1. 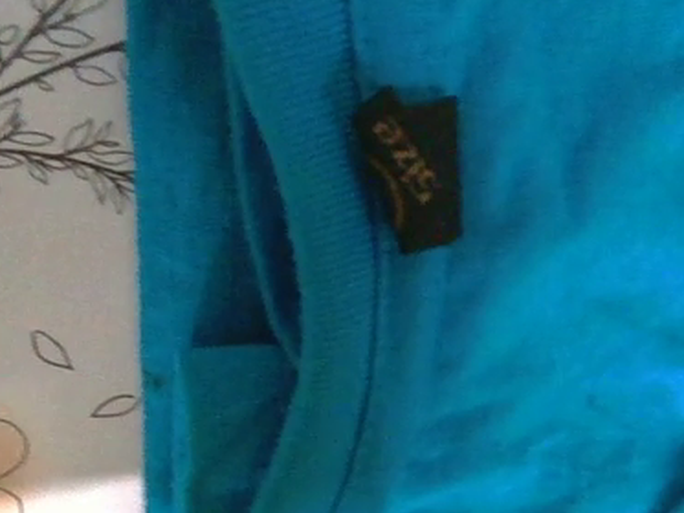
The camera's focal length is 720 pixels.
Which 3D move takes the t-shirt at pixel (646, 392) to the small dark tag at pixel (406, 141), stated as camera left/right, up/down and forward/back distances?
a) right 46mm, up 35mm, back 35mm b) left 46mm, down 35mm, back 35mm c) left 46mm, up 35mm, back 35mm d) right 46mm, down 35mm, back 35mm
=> c) left 46mm, up 35mm, back 35mm
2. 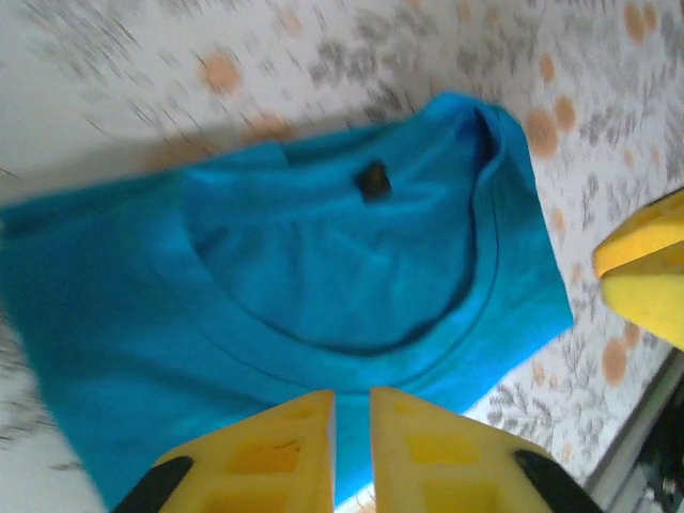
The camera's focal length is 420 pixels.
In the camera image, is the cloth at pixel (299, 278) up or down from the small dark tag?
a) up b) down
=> b) down
